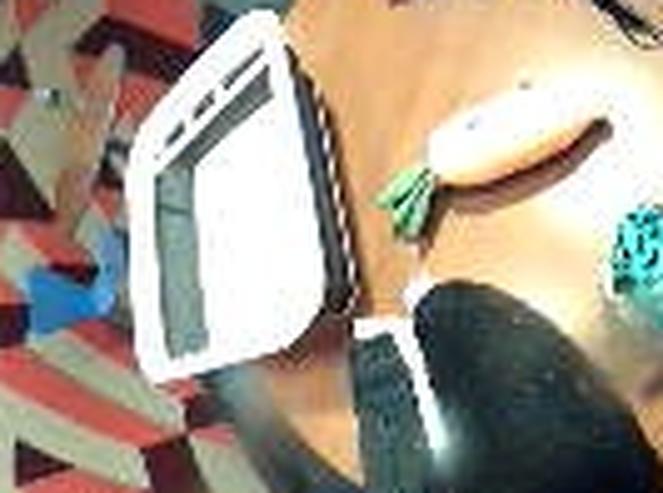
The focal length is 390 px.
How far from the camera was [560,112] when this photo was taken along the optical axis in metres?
0.263

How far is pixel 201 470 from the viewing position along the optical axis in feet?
4.945

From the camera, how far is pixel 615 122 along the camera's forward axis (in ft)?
0.894

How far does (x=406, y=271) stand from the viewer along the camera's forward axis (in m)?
0.371

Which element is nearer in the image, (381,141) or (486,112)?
(486,112)

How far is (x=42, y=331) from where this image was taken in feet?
4.772

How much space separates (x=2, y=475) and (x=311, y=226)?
1.673m

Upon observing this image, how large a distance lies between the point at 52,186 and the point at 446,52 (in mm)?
2518

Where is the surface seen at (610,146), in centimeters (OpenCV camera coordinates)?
(22.2, -9.3, 27.3)

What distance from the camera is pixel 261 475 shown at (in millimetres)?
1598

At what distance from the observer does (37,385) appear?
1.528 meters

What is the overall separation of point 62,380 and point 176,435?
675 millimetres

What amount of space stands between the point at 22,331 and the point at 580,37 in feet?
8.130

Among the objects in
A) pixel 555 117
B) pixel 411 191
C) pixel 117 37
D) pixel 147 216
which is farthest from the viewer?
pixel 117 37

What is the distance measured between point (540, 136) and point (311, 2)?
1.434 feet

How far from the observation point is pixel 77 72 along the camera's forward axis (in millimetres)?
2135

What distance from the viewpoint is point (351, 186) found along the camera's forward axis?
0.432 meters

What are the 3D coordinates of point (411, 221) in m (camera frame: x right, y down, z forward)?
(0.071, -0.024, 0.348)

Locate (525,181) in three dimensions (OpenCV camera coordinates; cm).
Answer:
(16.4, -6.1, 31.3)

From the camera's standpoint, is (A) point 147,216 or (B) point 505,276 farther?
(A) point 147,216

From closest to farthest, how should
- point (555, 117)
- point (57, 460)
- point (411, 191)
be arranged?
point (555, 117) → point (411, 191) → point (57, 460)

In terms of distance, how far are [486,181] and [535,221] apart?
0.053 metres

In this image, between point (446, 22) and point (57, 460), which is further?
point (57, 460)
